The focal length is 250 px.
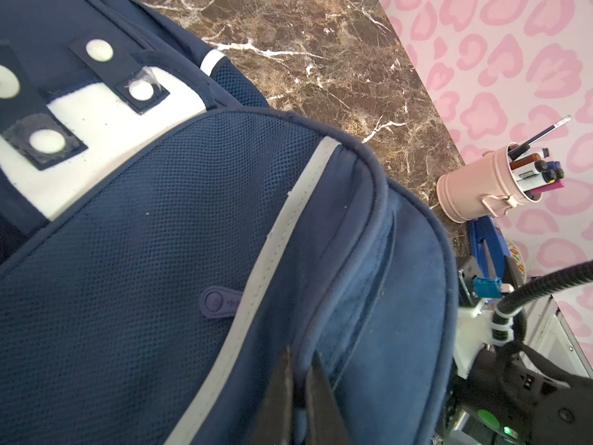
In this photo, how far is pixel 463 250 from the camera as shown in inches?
18.08

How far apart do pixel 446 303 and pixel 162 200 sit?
0.489ft

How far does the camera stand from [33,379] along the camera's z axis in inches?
4.37

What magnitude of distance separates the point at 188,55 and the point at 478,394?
377 mm

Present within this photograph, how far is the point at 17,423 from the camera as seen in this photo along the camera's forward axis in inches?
4.23

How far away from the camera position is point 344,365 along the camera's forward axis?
3.38 inches

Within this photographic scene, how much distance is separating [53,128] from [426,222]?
201 mm

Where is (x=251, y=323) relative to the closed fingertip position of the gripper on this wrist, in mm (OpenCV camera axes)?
(-21, -6, 23)

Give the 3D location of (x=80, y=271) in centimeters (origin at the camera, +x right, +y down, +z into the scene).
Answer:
(-10.9, 2.3, 12.5)

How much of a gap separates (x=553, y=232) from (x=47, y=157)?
2.554 ft

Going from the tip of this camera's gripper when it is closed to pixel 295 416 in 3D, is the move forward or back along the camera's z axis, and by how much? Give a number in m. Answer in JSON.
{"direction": "back", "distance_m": 0.019}

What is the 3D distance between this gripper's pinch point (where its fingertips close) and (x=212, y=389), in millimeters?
50

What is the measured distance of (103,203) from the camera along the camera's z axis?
0.446 ft

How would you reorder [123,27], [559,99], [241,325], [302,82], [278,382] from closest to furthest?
[278,382], [241,325], [123,27], [302,82], [559,99]

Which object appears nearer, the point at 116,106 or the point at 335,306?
the point at 335,306

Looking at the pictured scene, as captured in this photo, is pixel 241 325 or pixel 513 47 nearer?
pixel 241 325

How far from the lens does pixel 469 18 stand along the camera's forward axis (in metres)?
0.50

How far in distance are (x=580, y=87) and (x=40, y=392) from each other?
29.09 inches

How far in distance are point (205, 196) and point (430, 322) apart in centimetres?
13.1

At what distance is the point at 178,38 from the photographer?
223 millimetres

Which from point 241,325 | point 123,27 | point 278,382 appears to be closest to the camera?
point 278,382

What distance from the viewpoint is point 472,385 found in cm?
21.5

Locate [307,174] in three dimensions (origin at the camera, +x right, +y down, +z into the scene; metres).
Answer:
(0.005, -0.023, 0.130)

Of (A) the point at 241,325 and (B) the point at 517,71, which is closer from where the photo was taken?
(A) the point at 241,325

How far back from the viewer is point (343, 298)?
0.09 m

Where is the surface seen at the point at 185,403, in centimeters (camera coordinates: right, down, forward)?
(-5.4, 8.2, 12.0)

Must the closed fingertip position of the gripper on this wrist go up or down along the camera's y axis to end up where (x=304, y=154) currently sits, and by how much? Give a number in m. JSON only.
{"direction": "up", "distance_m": 0.086}
